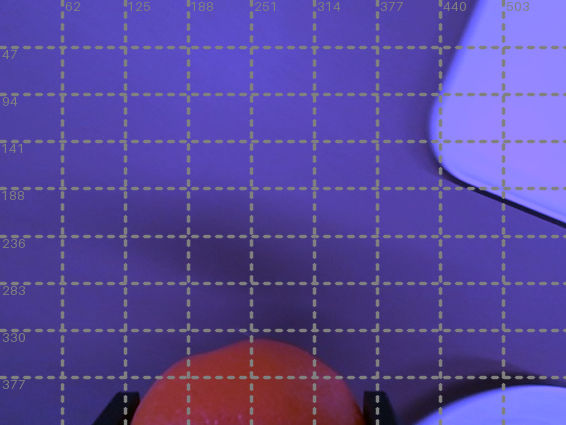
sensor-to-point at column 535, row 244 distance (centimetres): 31.0
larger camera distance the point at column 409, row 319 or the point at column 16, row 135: point at column 409, row 319
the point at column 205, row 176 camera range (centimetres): 28.0
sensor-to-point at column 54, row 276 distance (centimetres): 28.0
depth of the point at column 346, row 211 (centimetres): 29.3
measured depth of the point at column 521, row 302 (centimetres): 31.6
